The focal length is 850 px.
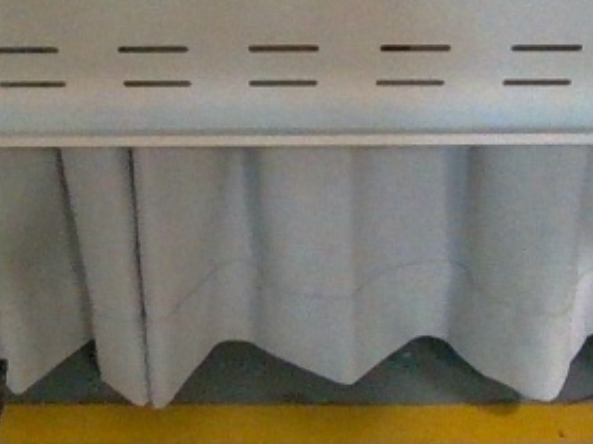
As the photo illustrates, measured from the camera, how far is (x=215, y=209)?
0.705 m

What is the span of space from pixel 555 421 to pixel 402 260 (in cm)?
19.7

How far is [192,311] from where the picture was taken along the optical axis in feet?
2.399

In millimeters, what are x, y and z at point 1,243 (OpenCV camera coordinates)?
(-241, 17, 678)

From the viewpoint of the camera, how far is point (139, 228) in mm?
681

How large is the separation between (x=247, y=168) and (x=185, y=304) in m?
0.128

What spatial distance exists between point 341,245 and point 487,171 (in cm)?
13.7

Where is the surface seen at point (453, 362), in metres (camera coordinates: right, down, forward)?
(0.148, 0.132, 0.833)

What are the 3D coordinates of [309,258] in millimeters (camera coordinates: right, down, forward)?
(10, 30, 732)

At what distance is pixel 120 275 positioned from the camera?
2.272 feet

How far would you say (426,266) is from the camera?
0.801 metres

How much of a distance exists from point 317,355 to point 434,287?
133 millimetres

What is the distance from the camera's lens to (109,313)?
0.712 metres

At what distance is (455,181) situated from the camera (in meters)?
0.754

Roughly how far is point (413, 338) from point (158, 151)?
28.5 centimetres

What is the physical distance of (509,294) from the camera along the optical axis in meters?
0.775

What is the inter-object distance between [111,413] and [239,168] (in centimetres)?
26.9

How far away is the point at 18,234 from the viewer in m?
0.683
